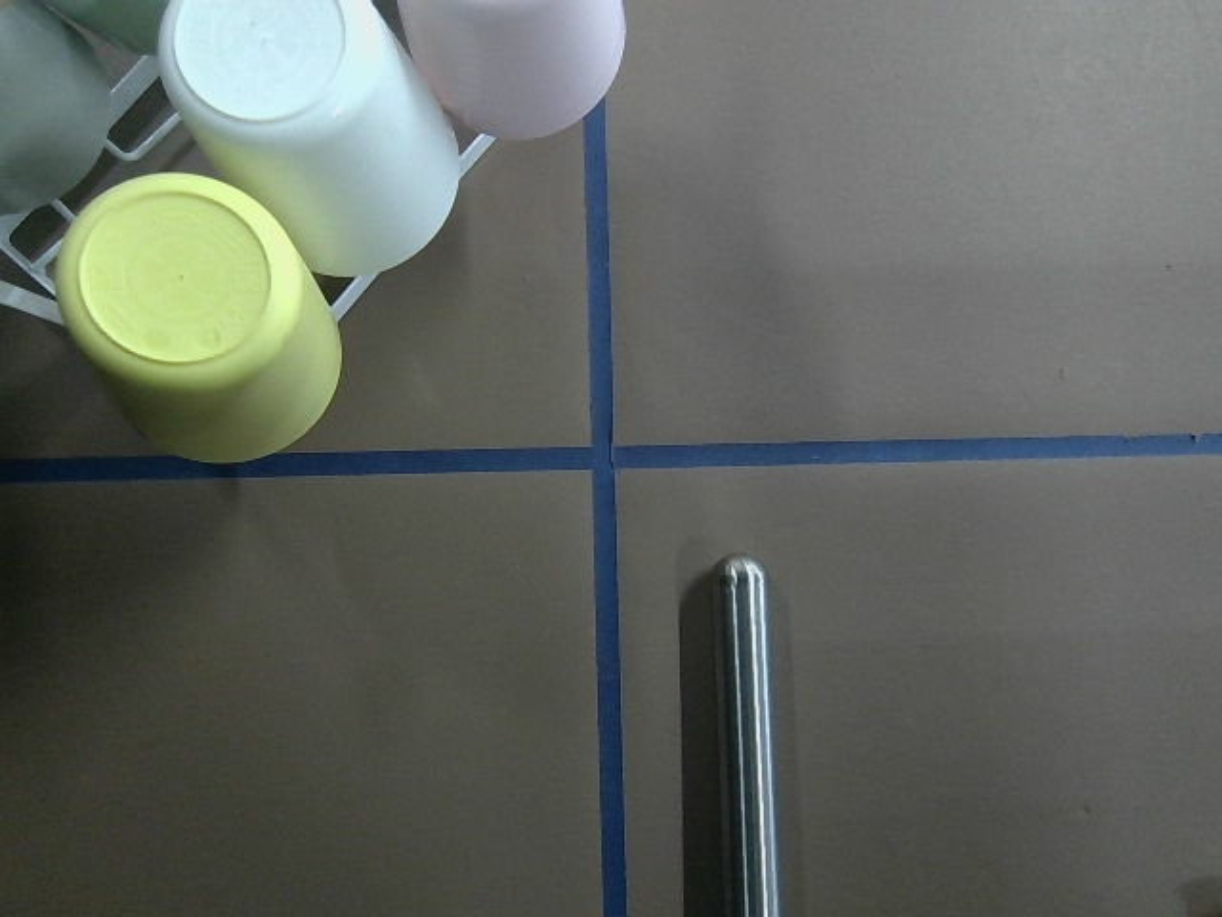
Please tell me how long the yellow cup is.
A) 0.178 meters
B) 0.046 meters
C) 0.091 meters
C)
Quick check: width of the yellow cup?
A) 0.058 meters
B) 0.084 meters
A)
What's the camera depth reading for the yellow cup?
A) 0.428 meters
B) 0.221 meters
B)
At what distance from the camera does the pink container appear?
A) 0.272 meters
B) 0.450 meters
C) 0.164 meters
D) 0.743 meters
A)
